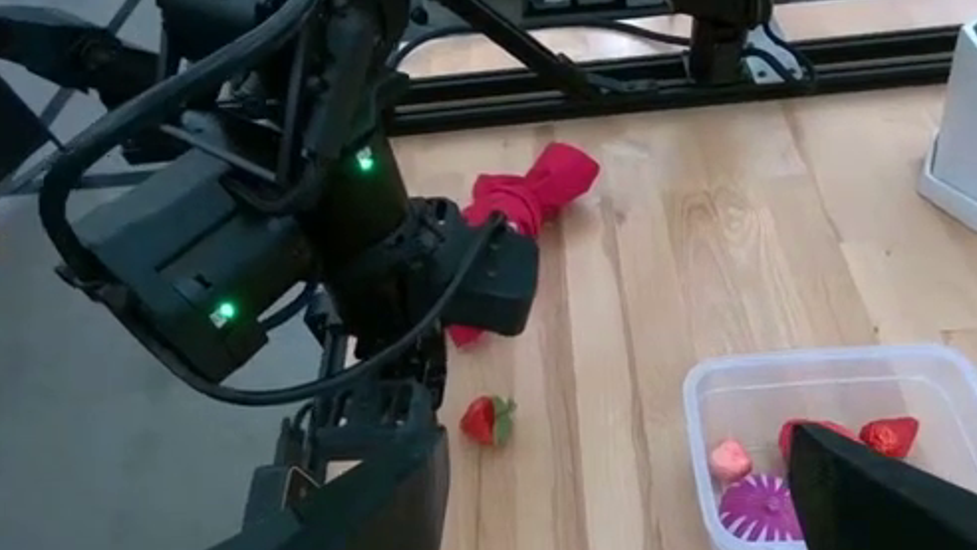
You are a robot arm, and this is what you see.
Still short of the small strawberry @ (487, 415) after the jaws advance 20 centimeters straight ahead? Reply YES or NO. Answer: YES.
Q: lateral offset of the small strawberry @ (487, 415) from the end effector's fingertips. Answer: Left by 5.8 centimeters.
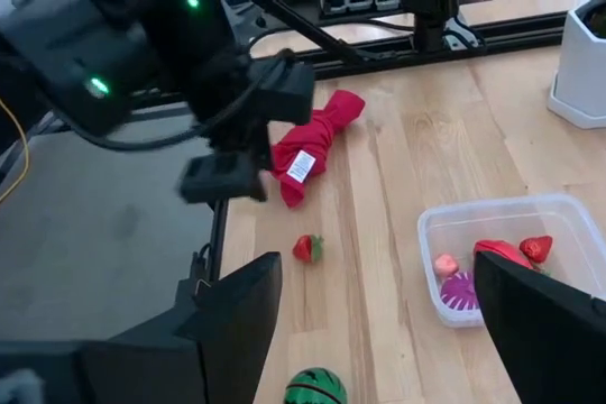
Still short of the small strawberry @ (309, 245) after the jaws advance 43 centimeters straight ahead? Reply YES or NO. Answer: NO.
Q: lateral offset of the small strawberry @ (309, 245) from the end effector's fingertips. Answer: Left by 5.1 centimeters.
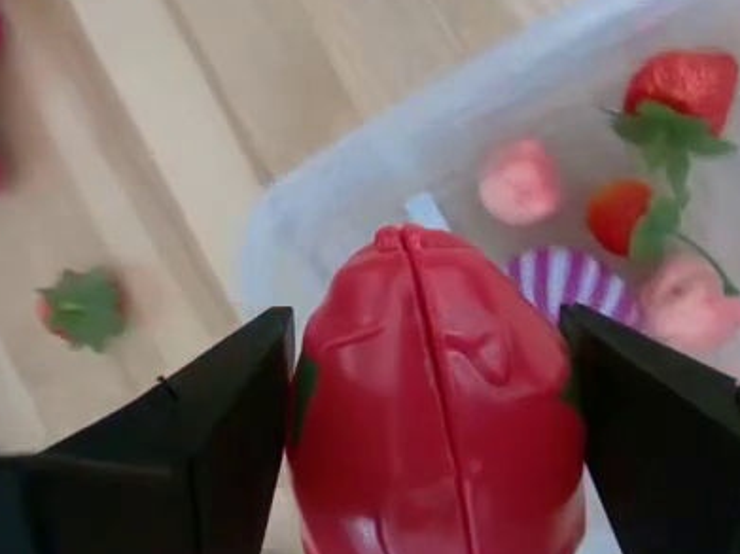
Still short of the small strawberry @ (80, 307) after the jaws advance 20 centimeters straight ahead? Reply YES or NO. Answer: NO.
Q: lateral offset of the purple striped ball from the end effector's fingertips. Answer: Right by 5.1 centimeters.
